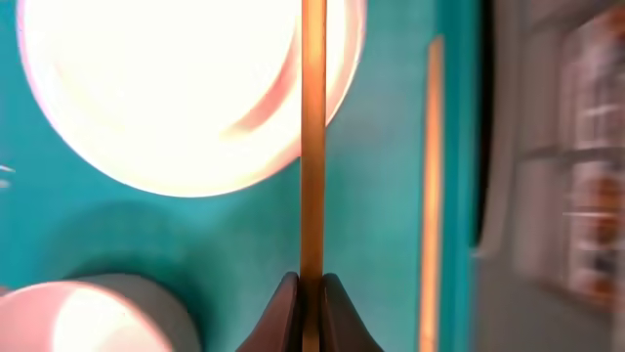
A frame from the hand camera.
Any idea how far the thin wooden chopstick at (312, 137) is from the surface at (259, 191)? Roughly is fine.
Estimated: 118 mm.
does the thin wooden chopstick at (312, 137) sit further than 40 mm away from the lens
yes
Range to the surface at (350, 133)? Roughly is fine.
I'd estimate 186 mm.
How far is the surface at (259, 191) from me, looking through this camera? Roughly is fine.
About 190 mm.
